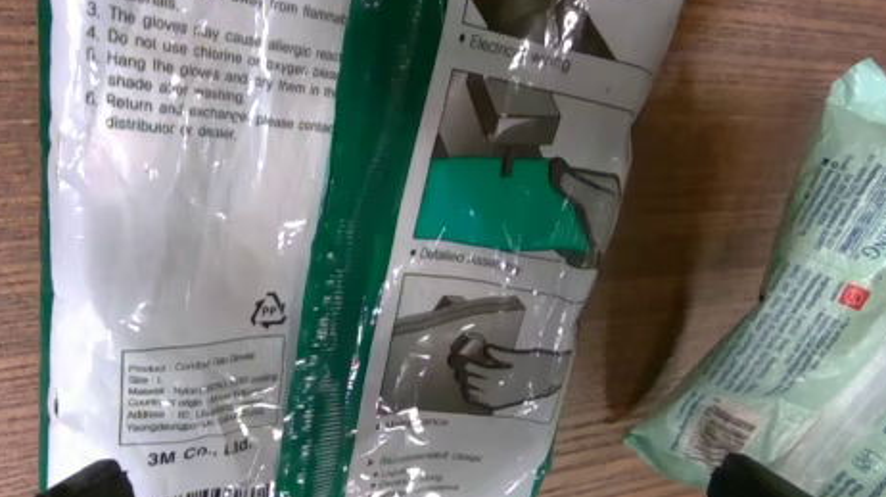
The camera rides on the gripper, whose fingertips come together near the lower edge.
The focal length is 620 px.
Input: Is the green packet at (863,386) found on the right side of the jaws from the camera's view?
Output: yes
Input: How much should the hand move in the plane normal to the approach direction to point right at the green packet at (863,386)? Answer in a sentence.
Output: In the gripper's frame, pointing the fingers straight at the green packet at (863,386) calls for a shift of 0.111 m right and 0.021 m down.
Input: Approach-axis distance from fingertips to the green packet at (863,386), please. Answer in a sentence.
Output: Along the tool axis, the green packet at (863,386) sits beyond the tool tip by 0.056 m.
